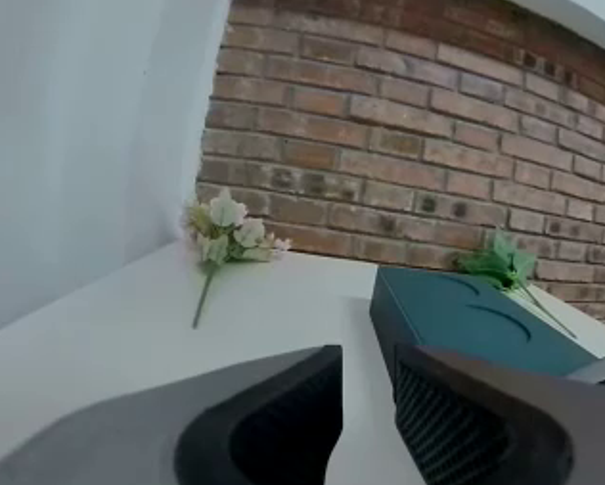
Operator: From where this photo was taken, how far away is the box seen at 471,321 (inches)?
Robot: 9.0
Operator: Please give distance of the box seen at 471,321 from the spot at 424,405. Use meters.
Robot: 0.182
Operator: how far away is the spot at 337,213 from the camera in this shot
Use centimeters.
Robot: 60.0
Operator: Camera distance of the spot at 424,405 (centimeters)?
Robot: 8.5
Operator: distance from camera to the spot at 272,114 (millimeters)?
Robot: 571
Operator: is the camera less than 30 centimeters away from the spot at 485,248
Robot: Nope
